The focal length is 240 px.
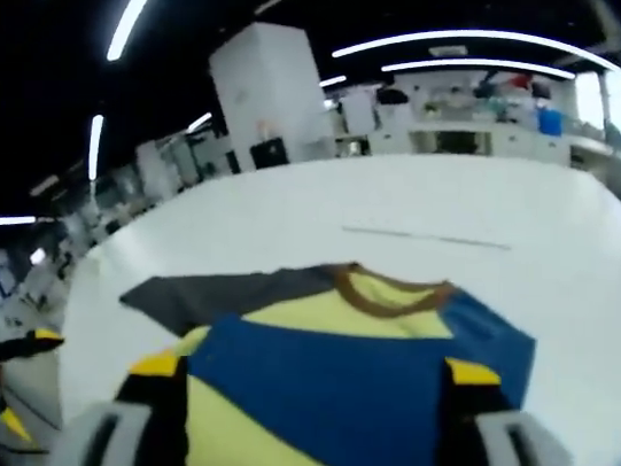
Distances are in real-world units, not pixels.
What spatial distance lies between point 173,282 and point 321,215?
12.27 inches

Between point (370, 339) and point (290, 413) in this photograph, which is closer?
point (290, 413)

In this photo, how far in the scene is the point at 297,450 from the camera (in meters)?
0.119

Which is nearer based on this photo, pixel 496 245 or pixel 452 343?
pixel 452 343

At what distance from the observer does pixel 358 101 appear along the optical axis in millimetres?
2052

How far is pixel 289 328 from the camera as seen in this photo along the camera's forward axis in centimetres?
23.1

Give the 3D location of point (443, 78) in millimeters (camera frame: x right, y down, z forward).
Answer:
(2800, -3326, 3768)

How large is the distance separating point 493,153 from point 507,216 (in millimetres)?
1892

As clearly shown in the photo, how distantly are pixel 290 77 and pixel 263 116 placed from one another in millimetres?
641

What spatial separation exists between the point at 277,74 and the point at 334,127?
98.2 cm

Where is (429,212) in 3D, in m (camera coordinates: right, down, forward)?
(0.199, -0.036, 0.368)

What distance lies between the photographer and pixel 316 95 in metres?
2.863

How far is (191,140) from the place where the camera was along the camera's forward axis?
15.356ft

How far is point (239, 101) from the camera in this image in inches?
104.55

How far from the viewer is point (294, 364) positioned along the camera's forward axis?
191 mm

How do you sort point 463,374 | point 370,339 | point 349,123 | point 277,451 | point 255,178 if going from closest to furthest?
point 463,374 < point 277,451 < point 370,339 < point 255,178 < point 349,123

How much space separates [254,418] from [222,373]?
0.062 m

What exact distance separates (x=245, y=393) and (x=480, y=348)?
207 millimetres

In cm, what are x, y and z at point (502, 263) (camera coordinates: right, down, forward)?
(22.8, 3.2, 21.9)

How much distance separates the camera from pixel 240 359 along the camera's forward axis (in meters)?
0.206

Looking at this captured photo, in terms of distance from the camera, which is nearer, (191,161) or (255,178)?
(255,178)

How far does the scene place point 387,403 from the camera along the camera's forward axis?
0.447ft

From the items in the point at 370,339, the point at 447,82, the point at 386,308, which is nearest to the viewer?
the point at 370,339
